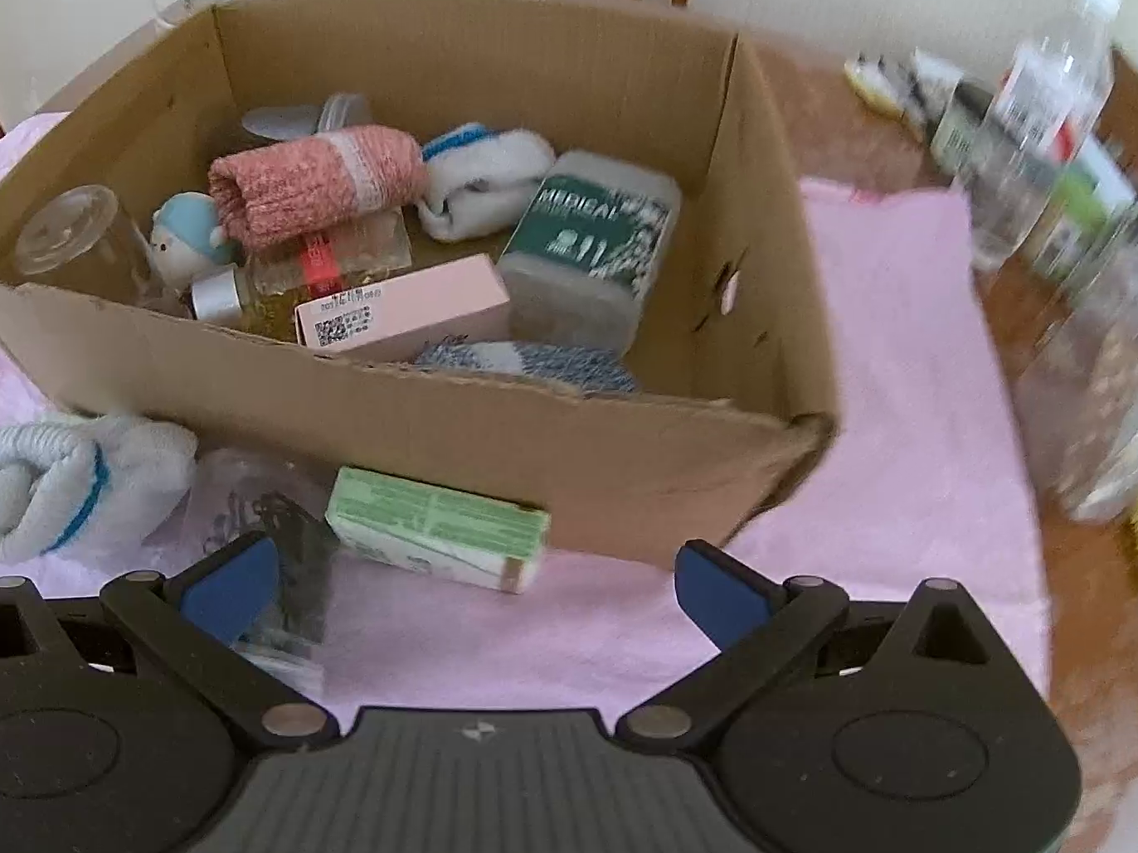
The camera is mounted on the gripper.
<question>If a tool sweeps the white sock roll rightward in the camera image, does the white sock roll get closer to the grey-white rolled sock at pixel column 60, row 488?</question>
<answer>No</answer>
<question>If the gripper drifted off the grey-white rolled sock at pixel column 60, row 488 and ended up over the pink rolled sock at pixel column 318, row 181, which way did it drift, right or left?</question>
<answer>Right</answer>
